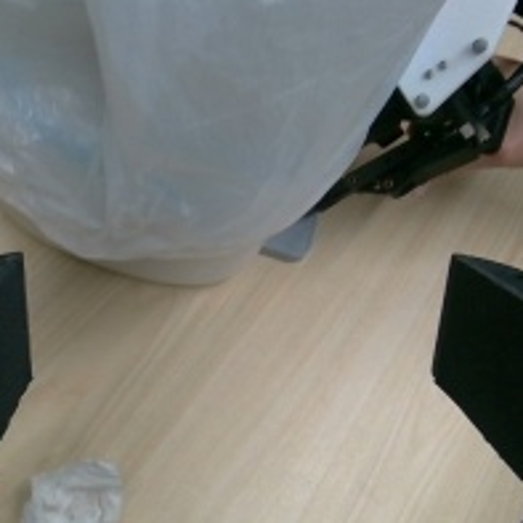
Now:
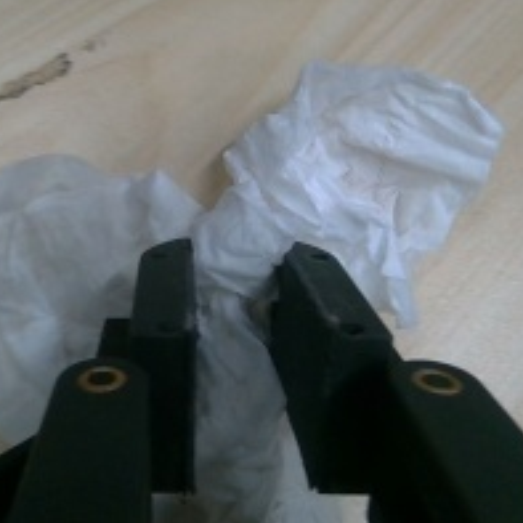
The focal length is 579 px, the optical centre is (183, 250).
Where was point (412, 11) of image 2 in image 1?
[123, 398]
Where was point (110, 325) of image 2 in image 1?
on the gripper
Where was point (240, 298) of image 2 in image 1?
out of view
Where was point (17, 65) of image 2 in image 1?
out of view
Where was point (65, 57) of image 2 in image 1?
out of view
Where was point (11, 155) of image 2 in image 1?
out of view
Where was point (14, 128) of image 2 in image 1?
out of view
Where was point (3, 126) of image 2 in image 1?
out of view
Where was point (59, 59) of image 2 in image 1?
out of view
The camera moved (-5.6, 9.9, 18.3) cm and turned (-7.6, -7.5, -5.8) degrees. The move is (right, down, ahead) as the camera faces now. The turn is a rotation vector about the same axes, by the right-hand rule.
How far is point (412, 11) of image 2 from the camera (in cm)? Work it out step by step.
In image 1: (123, 398)
Lens distortion: small
Without the rotation = (123, 398) rotated by (7.6, 7.5, 5.8) degrees = (189, 315)
Disparity in y = 315 - 11 = 304 px
Pixels from centre = 315 - 250 = 65 px
Depth = (focal length × move down - pixels from centre × move ahead) / disparity = (579 × 9.9 - 65 × 18.3) / 304 = (5732.1 - 1189.5) / 304 = 4542.6 / 304 = 14.9 cm
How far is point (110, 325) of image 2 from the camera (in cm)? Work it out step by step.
In image 1: it moves with the camera, so can't triangulate
Depth by eye ≈ 8.4 cm
